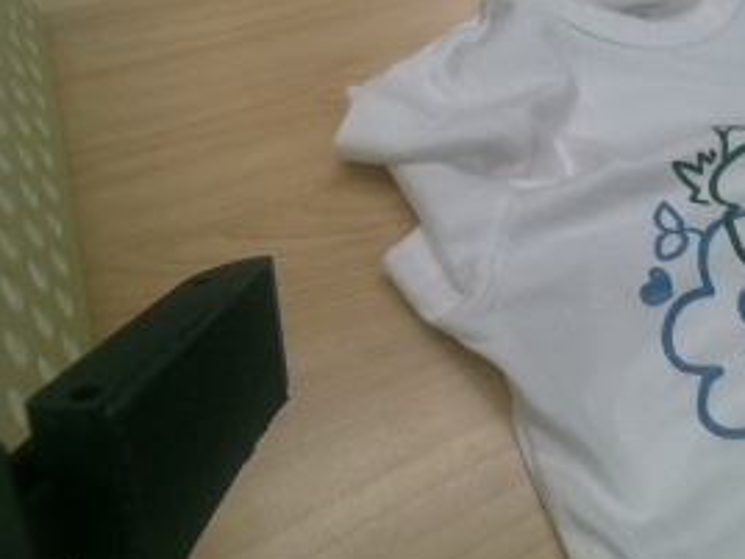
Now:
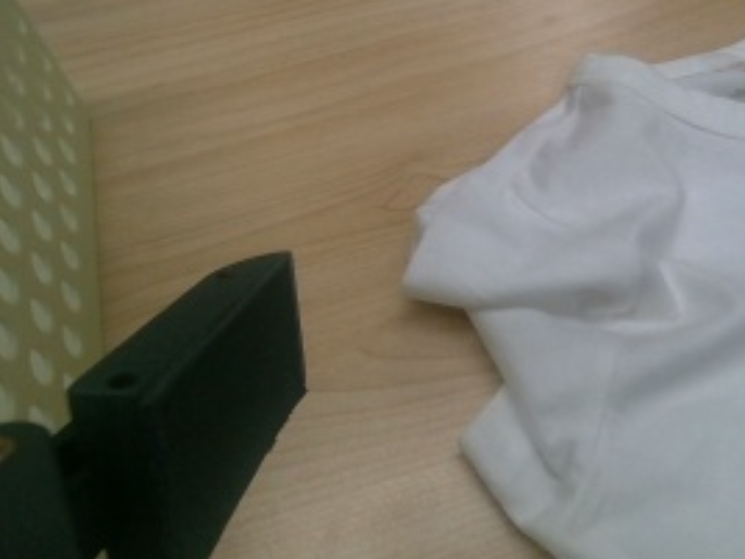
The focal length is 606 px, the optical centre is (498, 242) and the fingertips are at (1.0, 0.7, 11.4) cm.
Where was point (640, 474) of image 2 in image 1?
[529, 284]
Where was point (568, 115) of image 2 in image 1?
[480, 24]
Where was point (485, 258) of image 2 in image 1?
[404, 124]
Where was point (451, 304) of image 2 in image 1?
[375, 161]
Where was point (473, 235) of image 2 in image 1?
[395, 107]
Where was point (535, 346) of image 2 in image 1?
[445, 190]
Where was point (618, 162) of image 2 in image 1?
[519, 55]
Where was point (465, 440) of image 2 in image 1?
[387, 264]
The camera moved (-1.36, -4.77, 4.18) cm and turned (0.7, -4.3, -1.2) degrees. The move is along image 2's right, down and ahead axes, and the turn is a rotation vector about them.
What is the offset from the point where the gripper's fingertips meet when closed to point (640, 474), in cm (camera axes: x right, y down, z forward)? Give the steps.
Match in image 1: (529, 284)
Lens distortion: small
Without the rotation = (529, 284) rotated by (-0.7, 4.3, 1.2) degrees = (574, 293)
Parallax in y = 293 - 474 = -181 px
Pixels from centre = 293 - 242 = 51 px
Depth = (focal length · move down - pixels from centre · move ahead) / parallax = (606 · (-4.77) - 51 · 4.18) / (-181) = (-2890.62 - 213.18) / (-181) = -3103.8 / (-181) = 17.1 cm
Right of the camera = (x - centre x) · depth / focal length = (640 - 498) · 17.1 / 606 = 4.0 cm
Down from the camera = (y - centre y) · depth / focal length = (474 - 242) · 17.1 / 606 = 6.5 cm
Offset = (right, down, depth) - fingertips = (4.0, 6.5, 17.1) - (1.0, 0.7, 11.4) = (3.0, 5.8, 5.7) cm
Is that point where the fingertips would close? no
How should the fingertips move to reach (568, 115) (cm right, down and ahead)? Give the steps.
Match in image 1: (480, 24)
Lens distortion: small
Without the rotation = (480, 24) rotated by (-0.7, 4.3, 1.2) degrees = (530, 32)
Parallax in y = 32 - 115 = -83 px
Pixels from centre = 32 - 242 = -210 px
Depth = (focal length · move down - pixels from centre · move ahead) / parallax = (606 · (-4.77) - (-210) · 4.18) / (-83) = (-2890.62 - (-877.8)) / (-83) = -2012.82 / (-83) = 24.3 cm
Right of the camera = (x - centre x) · depth / focal length = (568 - 498) · 24.3 / 606 = 2.8 cm
Down from the camera = (y - centre y) · depth / focal length = (115 - 242) · 24.3 / 606 = -5.1 cm
Offset = (right, down, depth) - fingertips = (2.8, -5.1, 24.3) - (1.0, 0.7, 11.4) = (1.8, -5.8, 12.9) cm
Is that point where the fingertips would close? no
